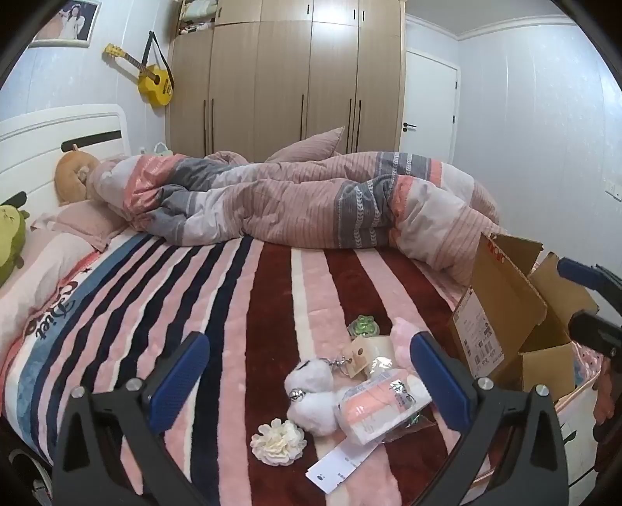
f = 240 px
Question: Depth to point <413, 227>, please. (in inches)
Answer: The camera is 19.4 in from point <413, 227>.

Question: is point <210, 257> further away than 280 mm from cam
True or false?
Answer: True

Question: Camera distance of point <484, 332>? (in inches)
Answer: It's about 9.9 in away.

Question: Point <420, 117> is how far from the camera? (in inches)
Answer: About 88.3 in.

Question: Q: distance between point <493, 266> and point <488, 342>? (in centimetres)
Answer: roughly 10.4 cm

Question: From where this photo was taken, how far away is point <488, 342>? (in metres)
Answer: Maybe 0.242 m.

